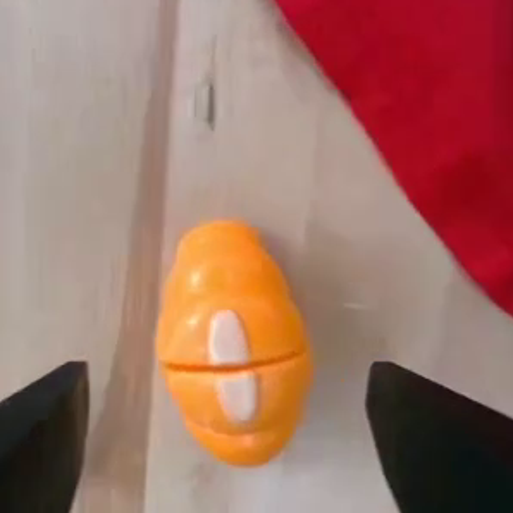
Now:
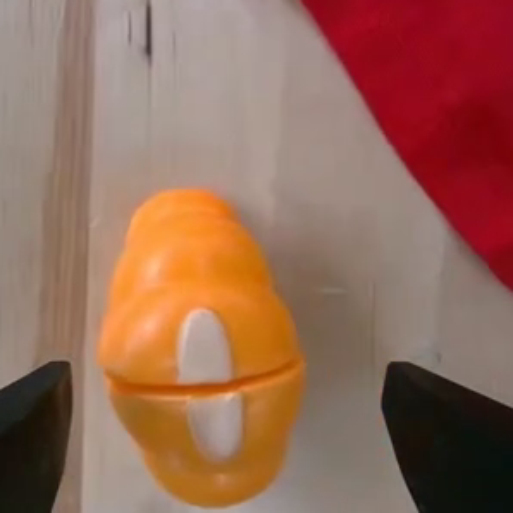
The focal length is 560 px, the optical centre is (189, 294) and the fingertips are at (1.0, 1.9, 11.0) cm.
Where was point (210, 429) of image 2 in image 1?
[233, 400]
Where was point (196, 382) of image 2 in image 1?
[222, 364]
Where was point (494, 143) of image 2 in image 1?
[486, 193]
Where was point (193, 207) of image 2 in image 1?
[228, 234]
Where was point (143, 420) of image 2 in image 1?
[185, 392]
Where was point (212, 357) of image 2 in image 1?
[233, 345]
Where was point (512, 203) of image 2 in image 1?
[503, 241]
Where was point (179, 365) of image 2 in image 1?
[210, 351]
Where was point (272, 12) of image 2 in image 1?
[311, 91]
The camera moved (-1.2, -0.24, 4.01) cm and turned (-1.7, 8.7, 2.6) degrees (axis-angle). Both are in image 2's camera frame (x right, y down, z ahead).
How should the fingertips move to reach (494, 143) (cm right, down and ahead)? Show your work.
Same point in image 1: (486, 193)
Lens distortion: small
Without the rotation = (486, 193) rotated by (1.7, -8.7, -2.6) degrees = (381, 172)
Parallax in x = 381 - 494 = -113 px
Pixels from centre = 381 - 189 = 192 px
Depth = (focal length * move right - pixels from centre * move ahead) / parallax = (560 * (-1.2) - 192 * 4.01) / (-113) = (-672 - 769.92) / (-113) = -1441.92 / (-113) = 12.8 cm
Right of the camera = (x - centre x) * depth / focal length = (494 - 189) * 12.8 / 560 = 7.0 cm
Down from the camera = (y - centre y) * depth / focal length = (143 - 294) * 12.8 / 560 = -3.5 cm
Offset = (right, down, depth) - fingertips = (7.0, -3.5, 12.8) - (1.0, 1.9, 11.0) = (6.0, -5.4, 1.8) cm
Between the fingers? no
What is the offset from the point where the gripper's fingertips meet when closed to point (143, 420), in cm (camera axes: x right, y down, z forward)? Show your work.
Same point in image 1: (185, 392)
Lens distortion: small
Without the rotation = (185, 392) rotated by (1.7, -8.7, -2.6) degrees = (104, 378)
Parallax in y = 378 - 420 = -42 px
Pixels from centre = 378 - 294 = 84 px
Depth = (focal length * move down - pixels from centre * move ahead) / parallax = (560 * (-0.24) - 84 * 4.01) / (-42) = (-134.4 - 336.84) / (-42) = -471.24 / (-42) = 11.2 cm
Right of the camera = (x - centre x) * depth / focal length = (143 - 189) * 11.2 / 560 = -0.9 cm
Down from the camera = (y - centre y) * depth / focal length = (420 - 294) * 11.2 / 560 = 2.5 cm
Offset = (right, down, depth) - fingertips = (-0.9, 2.5, 11.2) - (1.0, 1.9, 11.0) = (-1.9, 0.6, 0.2) cm
Between the fingers? yes
